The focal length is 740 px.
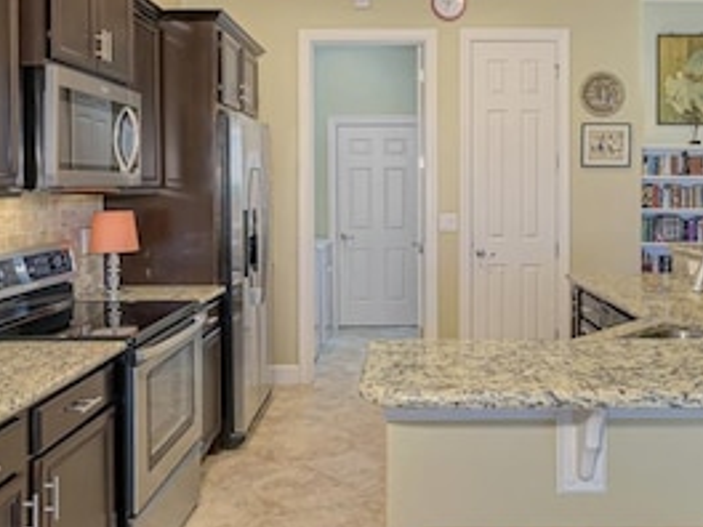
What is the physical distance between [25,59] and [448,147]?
10.3 feet

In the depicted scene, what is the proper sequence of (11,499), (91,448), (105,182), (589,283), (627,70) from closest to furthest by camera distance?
(11,499) → (91,448) → (105,182) → (589,283) → (627,70)

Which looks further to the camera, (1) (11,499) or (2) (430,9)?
(2) (430,9)

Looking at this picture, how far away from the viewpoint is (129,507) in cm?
262

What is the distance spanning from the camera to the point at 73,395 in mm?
2229

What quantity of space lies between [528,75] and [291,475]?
3.01m

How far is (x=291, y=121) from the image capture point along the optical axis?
5.04 meters

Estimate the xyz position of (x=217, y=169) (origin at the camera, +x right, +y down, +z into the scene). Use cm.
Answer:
(-66, -49, 372)

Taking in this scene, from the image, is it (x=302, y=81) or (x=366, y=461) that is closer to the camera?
(x=366, y=461)

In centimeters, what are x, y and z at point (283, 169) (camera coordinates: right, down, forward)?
(-45, -67, 508)

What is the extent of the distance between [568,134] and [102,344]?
358 cm

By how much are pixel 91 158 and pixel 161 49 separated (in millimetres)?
1154

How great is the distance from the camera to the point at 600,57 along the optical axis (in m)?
4.89

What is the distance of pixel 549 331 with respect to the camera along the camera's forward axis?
202 inches

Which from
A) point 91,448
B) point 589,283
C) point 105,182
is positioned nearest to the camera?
point 91,448

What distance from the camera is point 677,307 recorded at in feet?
9.18

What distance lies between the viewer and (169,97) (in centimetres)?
373

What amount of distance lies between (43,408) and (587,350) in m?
1.41

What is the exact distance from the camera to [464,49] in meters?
4.92

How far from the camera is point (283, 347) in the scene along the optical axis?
5.24 metres

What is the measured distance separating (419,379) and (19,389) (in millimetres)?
1116

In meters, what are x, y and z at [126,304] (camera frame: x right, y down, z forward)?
(-0.93, 0.16, 3.21)

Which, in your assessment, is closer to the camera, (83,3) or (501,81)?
(83,3)
